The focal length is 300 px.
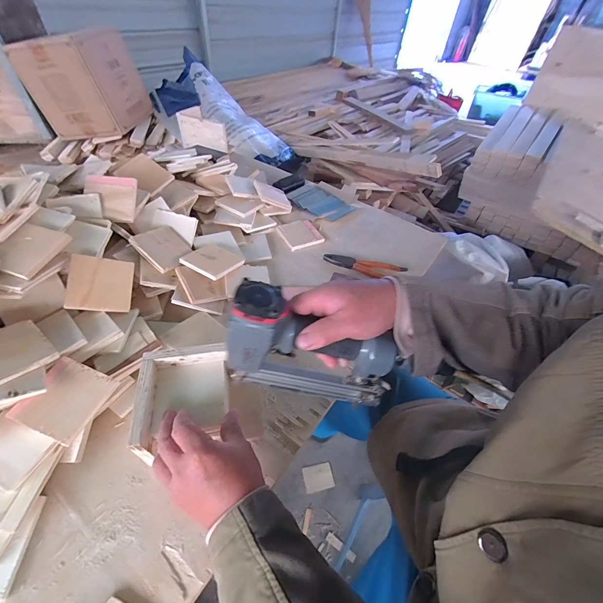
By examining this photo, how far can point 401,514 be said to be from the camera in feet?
1.36

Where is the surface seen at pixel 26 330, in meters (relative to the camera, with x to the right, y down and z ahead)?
(-0.409, 0.044, 0.440)

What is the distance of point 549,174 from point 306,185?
1.07 metres

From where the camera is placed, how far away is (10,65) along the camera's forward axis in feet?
3.85

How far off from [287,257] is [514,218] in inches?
60.19

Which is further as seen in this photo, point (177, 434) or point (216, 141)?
point (216, 141)

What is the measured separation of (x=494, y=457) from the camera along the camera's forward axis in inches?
10.26

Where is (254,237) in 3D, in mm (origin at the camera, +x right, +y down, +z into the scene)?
(-120, -160, 748)

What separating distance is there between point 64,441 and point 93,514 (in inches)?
3.84

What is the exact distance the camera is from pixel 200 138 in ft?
3.39

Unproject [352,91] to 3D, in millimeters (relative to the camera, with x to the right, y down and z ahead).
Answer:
(409, -1684, 2381)

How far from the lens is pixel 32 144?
4.599ft

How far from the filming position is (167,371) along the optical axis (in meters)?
0.43

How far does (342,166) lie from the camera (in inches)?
52.16

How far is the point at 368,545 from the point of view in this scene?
851 millimetres

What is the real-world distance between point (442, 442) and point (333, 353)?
290 mm

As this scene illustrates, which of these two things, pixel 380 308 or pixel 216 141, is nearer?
pixel 380 308

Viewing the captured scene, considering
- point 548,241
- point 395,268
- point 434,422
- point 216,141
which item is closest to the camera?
point 434,422

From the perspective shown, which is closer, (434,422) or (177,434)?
(177,434)

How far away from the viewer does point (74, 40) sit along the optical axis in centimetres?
108.7

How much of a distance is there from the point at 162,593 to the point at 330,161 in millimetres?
1463

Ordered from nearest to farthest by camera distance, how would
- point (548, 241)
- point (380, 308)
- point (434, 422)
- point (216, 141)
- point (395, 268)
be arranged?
point (380, 308), point (434, 422), point (395, 268), point (216, 141), point (548, 241)

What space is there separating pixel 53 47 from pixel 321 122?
146.2cm
